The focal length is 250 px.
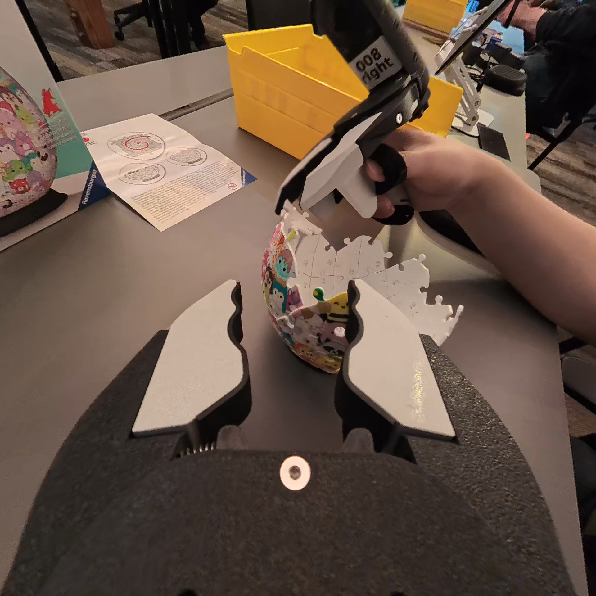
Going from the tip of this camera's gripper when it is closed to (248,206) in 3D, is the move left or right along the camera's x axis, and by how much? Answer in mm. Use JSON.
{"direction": "left", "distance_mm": 59}

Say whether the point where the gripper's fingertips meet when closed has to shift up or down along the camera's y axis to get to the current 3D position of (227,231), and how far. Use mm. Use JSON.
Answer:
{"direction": "up", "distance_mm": 64}

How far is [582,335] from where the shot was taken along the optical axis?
0.864ft

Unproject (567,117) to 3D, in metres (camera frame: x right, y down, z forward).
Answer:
(1.519, -1.015, 1.409)

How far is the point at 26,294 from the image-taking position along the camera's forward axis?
20.0 cm

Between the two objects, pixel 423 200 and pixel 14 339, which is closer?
pixel 14 339

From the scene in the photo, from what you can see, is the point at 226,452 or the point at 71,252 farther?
the point at 71,252

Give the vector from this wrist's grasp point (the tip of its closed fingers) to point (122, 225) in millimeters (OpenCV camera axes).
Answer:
(-177, -66, 110)

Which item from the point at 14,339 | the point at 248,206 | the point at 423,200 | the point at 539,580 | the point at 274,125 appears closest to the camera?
the point at 539,580

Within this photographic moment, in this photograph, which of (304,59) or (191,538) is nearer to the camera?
(191,538)

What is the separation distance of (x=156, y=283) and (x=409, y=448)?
23.2cm

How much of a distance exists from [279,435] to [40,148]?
29.7 centimetres

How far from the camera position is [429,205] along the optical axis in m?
0.25

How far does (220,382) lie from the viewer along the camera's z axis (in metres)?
0.07

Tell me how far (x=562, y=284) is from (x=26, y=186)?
1.615 ft

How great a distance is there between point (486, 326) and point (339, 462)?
0.29 metres

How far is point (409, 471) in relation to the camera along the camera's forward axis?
0.05m

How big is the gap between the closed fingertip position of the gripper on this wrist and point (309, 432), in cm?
11.4

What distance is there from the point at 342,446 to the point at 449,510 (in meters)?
0.15

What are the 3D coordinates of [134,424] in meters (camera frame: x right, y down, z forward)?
(-0.040, 0.031, 0.061)

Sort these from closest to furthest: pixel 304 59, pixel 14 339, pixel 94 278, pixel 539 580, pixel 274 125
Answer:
pixel 539 580
pixel 14 339
pixel 94 278
pixel 274 125
pixel 304 59

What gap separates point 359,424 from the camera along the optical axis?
0.07 metres

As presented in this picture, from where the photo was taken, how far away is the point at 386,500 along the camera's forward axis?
0.05 metres

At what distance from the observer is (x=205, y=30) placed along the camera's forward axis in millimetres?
2730

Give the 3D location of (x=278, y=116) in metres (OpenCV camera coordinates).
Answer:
(-0.027, -0.250, 0.345)

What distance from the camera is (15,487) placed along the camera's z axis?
0.14 m

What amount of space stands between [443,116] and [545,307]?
331 millimetres
